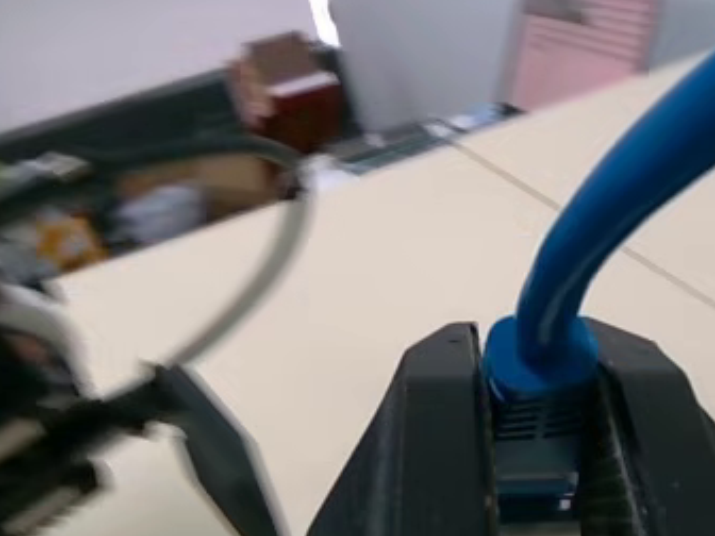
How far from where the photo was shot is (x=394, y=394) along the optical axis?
0.077m

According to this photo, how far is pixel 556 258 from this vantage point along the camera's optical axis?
0.067 m

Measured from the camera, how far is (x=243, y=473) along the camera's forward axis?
20.7 centimetres

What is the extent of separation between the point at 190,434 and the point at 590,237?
174 millimetres

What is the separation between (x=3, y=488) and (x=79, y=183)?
3.12 inches

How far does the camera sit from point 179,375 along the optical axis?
0.231 meters

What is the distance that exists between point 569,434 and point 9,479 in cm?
17.6

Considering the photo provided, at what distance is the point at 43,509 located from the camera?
22.5 cm

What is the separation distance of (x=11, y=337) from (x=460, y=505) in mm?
159

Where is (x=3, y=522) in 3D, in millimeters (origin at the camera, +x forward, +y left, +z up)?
(221, 91, -66)

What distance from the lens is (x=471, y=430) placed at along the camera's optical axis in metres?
0.071

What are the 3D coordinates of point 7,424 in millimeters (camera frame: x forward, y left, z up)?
(202, 82, -37)

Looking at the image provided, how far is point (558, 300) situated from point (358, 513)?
2.4 cm

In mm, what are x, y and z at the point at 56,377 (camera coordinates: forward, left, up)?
(211, 73, -27)

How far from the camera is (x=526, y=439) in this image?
82 millimetres

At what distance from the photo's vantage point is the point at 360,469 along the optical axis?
7.1cm

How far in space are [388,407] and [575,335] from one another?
1.9cm

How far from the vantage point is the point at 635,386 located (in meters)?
0.074
